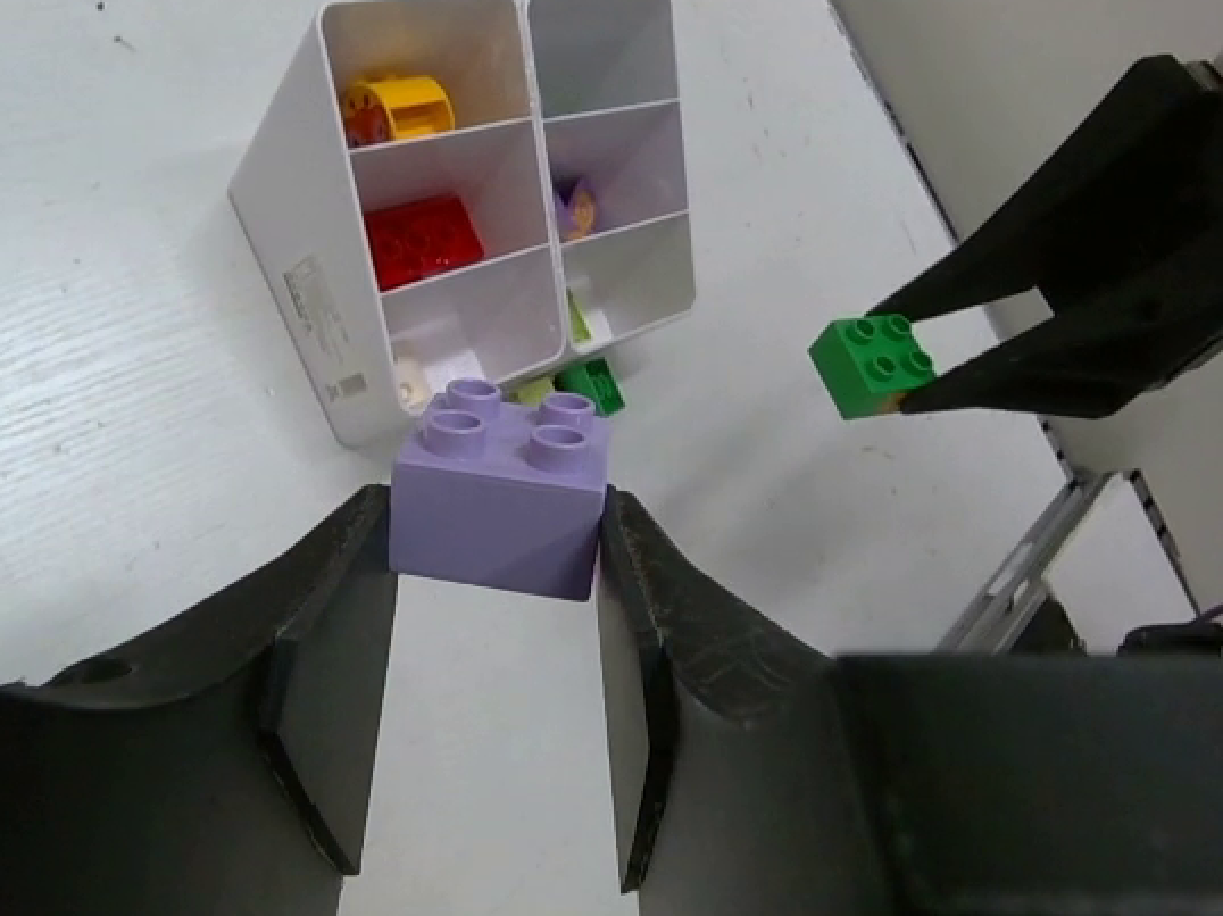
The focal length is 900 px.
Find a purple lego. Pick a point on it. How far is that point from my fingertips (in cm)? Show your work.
Where the fingertips would meet: pixel (496, 511), depth ≈ 14.9 cm
Purple lego: pixel (496, 498), depth ≈ 13.2 cm
Ahead = object depth − fingertip depth = 13.2 − 14.9 = -1.7 cm
Right of the fingertips ≈ 0.1 cm
Down from the fingertips ≈ -0.4 cm
Distance = √(ahead² + right² + down²) = √((-1.7)² + 0.1² + (-0.4)²) = 1.7 cm
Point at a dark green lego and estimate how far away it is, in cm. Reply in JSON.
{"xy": [587, 378], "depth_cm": 44.9}
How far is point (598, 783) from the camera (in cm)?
45.1
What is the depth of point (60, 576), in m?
0.346
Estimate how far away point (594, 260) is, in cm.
48.8
